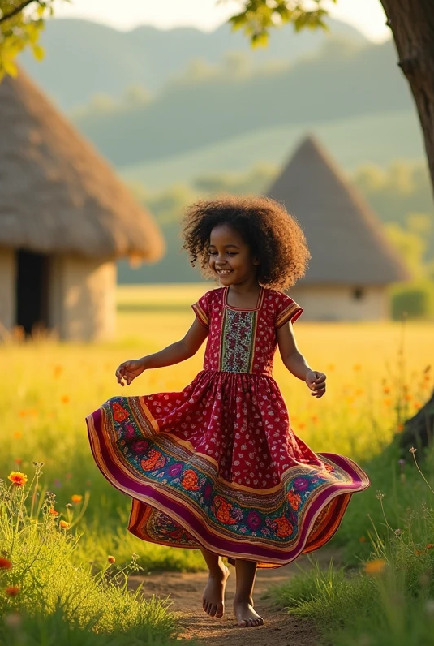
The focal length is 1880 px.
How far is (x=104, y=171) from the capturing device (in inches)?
1174

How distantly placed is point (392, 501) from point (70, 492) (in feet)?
7.17

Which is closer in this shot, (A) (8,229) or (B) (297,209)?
(A) (8,229)

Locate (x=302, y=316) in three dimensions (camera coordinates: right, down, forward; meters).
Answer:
(1.99, -0.14, 43.62)

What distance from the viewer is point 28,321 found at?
103 ft

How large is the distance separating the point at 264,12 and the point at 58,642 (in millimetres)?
8563

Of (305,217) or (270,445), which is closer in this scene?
(270,445)

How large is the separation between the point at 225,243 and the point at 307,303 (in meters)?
37.6

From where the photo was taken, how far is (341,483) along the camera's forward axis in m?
6.27

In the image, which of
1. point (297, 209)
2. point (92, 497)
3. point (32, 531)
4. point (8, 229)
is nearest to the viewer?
point (32, 531)

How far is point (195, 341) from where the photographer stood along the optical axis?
7265mm

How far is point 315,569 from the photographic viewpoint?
728 centimetres

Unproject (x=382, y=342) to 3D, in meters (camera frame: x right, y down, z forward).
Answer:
(2.65, 0.32, 30.17)

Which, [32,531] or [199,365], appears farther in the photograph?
[199,365]

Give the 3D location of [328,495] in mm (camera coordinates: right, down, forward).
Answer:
(359, 556, 6080)

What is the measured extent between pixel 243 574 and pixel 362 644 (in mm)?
2123

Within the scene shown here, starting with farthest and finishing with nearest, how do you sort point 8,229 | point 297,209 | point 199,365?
point 297,209, point 8,229, point 199,365

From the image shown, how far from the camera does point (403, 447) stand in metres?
9.37

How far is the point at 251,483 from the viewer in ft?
21.6

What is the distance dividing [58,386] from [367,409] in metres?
3.67

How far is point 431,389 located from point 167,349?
7285 millimetres

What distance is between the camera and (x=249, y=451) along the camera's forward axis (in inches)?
261

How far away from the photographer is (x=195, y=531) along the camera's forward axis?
6245mm
